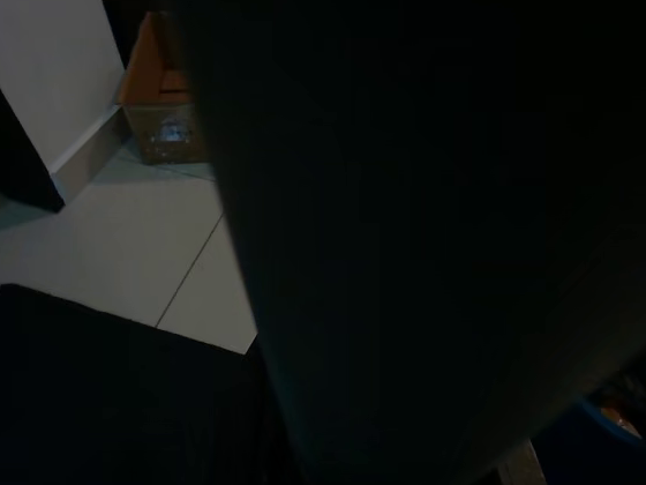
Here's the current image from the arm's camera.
distance camera to the point at (628, 338) (mm) ... 49
estimated 3D distance, the point at (260, 192) to the point at (628, 338) (mm) ... 42
depth to the point at (357, 461) (mm) ... 61
the point at (73, 143) camera range (mm) ... 1064
viewer distance to the point at (260, 192) (mm) ... 44
depth reading for the point at (270, 149) (mm) ... 42
additional distance the point at (614, 428) beyond the point at (278, 95) (mm) ... 489
the point at (357, 461) ↔ the point at (278, 95) distance (mm) ... 48
